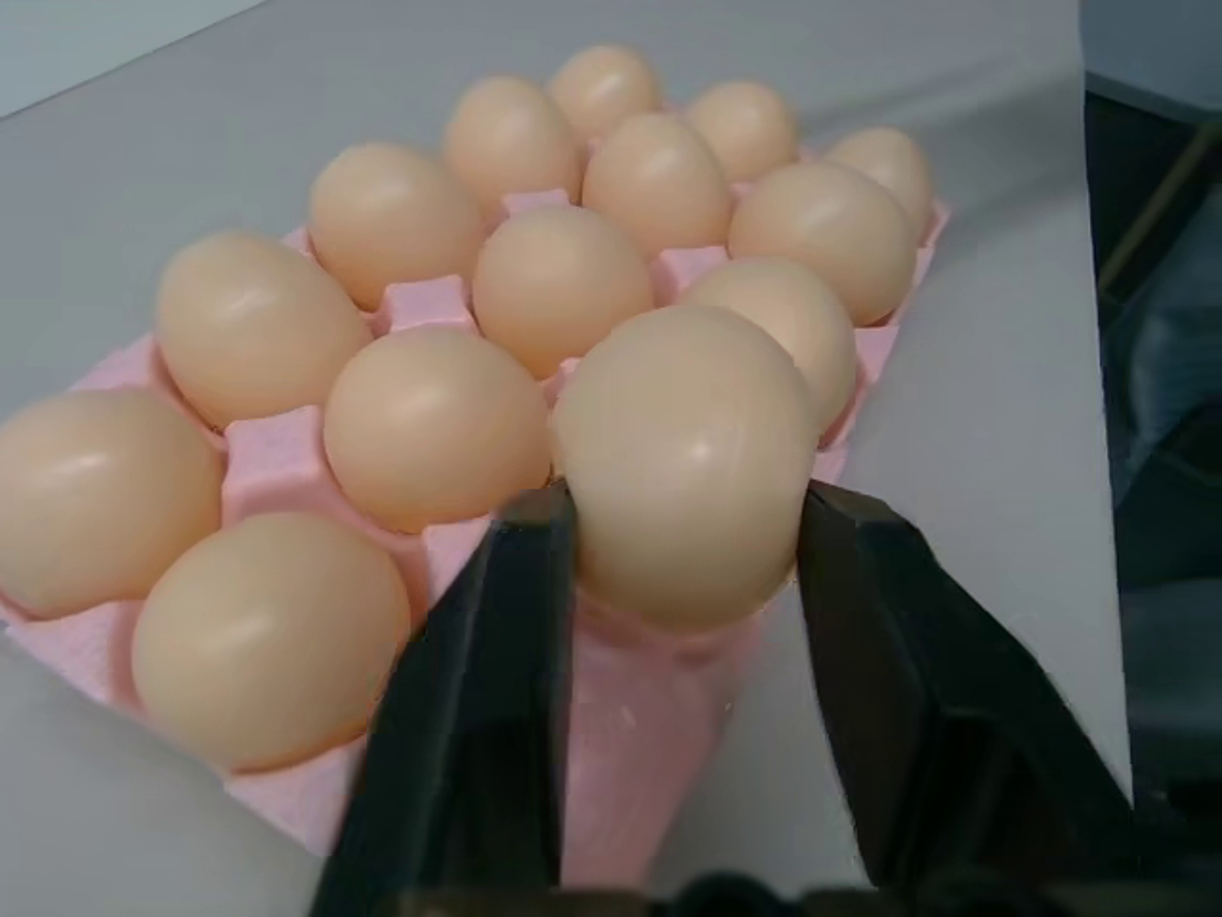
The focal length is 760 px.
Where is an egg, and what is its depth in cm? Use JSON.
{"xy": [107, 476], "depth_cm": 11.7}
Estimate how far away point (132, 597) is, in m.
0.118
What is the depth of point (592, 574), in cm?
10.9
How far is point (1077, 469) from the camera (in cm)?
18.7
